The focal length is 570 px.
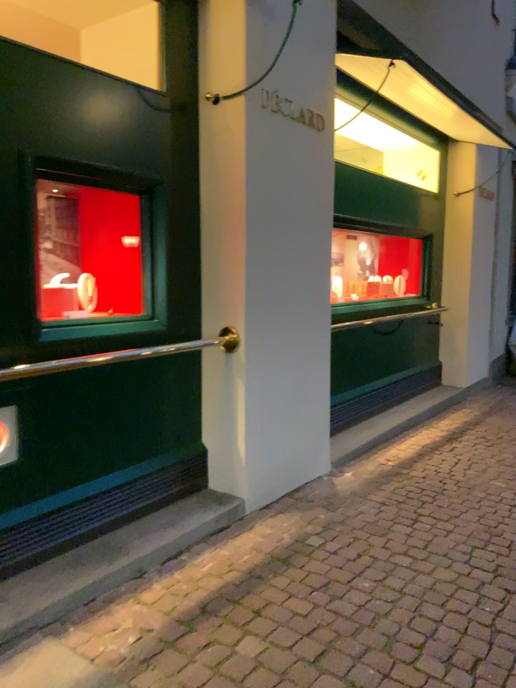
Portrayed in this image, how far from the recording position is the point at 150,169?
2.85 metres

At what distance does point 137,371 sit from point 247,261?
83 cm

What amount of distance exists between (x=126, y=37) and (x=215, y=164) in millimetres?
900

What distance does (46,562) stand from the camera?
2402 millimetres

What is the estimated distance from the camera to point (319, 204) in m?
3.54

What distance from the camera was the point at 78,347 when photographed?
2613mm

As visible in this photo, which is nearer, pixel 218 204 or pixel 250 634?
pixel 250 634

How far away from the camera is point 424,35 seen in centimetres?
480

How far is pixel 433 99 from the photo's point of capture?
14.6 feet

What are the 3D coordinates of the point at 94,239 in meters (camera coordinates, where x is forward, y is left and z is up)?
(3.21, 0.91, 0.55)

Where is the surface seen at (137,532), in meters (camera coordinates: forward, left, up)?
(2.74, 0.57, -0.94)

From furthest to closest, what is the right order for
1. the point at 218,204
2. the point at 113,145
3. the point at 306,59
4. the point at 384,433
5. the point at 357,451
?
the point at 384,433
the point at 357,451
the point at 306,59
the point at 218,204
the point at 113,145

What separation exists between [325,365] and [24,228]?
6.88 feet

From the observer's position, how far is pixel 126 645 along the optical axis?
2043mm

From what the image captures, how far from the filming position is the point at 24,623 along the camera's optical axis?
6.82 ft

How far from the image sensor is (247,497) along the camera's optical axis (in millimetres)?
3244

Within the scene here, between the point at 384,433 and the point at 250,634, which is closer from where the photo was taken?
the point at 250,634

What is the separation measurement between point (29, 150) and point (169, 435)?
159cm

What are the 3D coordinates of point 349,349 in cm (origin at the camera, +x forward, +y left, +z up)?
(484, -78, -11)

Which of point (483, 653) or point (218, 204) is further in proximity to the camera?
point (218, 204)

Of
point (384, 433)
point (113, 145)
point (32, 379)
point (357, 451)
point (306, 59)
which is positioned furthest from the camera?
point (384, 433)

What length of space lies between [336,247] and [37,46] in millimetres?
2551

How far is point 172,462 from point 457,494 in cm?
182
